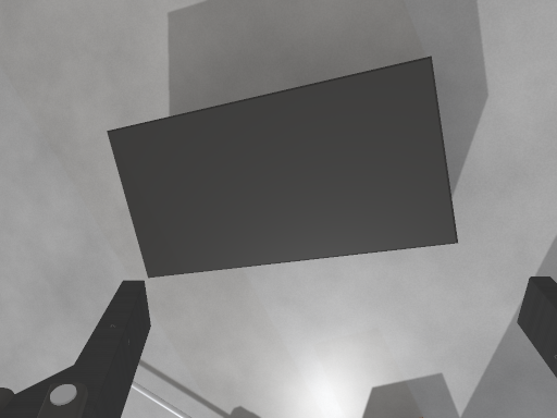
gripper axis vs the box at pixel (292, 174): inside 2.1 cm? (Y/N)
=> Y
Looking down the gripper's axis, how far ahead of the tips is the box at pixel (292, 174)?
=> 7.6 cm
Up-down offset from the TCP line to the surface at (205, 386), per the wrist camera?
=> down by 15.9 cm
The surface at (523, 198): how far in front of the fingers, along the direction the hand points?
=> 10.0 cm
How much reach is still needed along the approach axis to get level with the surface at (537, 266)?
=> 9.0 cm
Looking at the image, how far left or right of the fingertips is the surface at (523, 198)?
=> right by 10.3 cm
